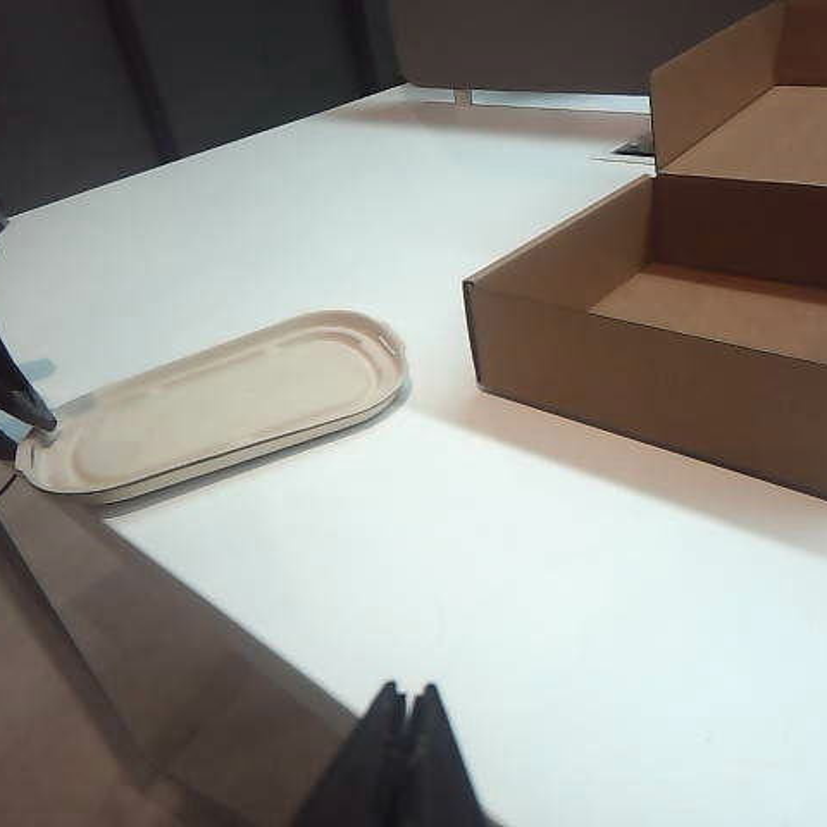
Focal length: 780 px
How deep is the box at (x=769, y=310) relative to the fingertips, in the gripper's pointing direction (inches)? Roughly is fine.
14

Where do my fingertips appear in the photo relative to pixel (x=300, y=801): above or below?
above

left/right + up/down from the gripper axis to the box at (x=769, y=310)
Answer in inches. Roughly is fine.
right 6, down 4

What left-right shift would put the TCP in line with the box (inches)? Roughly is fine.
right 6

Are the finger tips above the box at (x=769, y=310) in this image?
no

